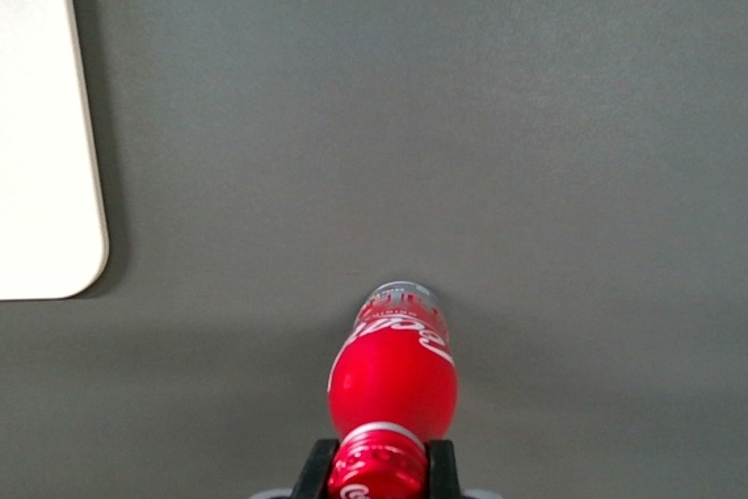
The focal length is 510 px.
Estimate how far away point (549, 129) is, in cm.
27.8
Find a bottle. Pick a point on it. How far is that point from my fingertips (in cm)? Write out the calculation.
Where the fingertips would meet: at (377, 468), depth: about 15.5 cm
Bottle: at (393, 386), depth: about 16.5 cm
Ahead = object depth - fingertip depth = 16.5 - 15.5 = 1.0 cm
Right of the fingertips: about 0.5 cm
Down from the fingertips: about -2.3 cm
Total distance = sqrt(ahead^2 + right^2 + down^2) = sqrt(1.0^2 + 0.5^2 + (-2.3)^2) = 2.6 cm
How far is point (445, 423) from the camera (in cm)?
17.4
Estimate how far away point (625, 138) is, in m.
0.279
